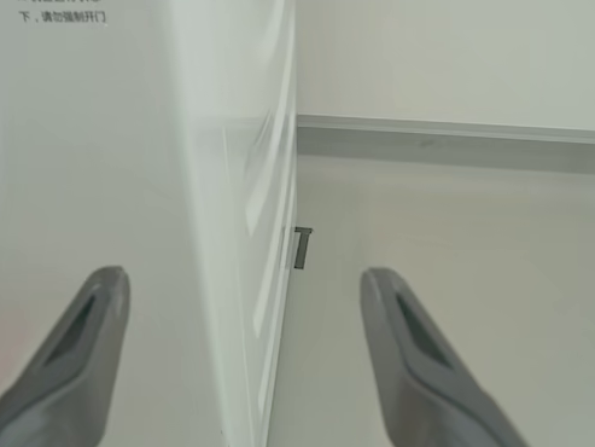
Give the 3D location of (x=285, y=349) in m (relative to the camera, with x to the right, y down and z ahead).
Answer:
(-0.014, 0.128, 0.611)

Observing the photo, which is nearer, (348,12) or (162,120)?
(162,120)

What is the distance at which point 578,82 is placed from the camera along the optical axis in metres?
0.771

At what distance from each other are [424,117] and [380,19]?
14.2 cm

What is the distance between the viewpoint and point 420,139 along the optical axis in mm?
959

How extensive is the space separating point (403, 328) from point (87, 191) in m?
0.160

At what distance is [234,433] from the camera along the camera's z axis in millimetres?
336

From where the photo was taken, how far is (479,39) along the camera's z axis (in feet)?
2.457

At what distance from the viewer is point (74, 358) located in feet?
0.268

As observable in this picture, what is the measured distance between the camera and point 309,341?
0.625 meters

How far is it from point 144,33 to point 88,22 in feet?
0.059

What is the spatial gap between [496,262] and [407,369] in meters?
0.676

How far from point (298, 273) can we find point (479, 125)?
0.314m

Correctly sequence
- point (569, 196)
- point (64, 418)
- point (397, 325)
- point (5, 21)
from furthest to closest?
point (569, 196) → point (5, 21) → point (397, 325) → point (64, 418)

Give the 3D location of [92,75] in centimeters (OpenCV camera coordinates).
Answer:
(-6.9, -5.0, 19.7)

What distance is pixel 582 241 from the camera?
2.516 feet

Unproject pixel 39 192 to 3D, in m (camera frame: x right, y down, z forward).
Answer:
(-0.102, -0.013, 0.225)

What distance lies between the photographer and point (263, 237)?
0.415 metres

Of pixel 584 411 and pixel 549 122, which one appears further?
pixel 549 122

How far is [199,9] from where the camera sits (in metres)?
0.214

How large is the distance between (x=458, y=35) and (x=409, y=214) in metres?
0.219

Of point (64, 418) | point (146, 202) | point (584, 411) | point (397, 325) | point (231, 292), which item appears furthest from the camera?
point (584, 411)

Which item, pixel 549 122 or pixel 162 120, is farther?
pixel 549 122
